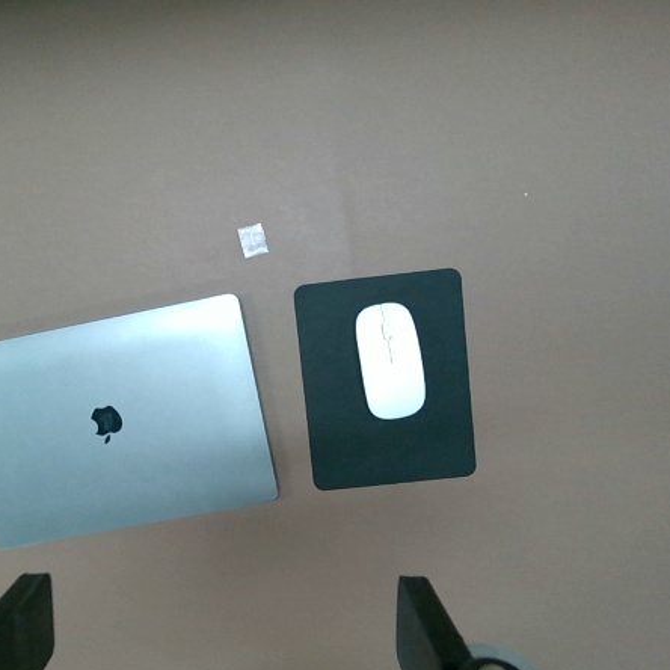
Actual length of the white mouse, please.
Probably 4.5 inches.
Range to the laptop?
I'd estimate 23.0 inches.
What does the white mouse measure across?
Looks like 2.3 inches.
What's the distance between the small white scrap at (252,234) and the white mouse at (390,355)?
7.1 inches or so.
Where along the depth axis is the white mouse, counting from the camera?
Close to 22.7 inches.
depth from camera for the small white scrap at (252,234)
22.5 inches.
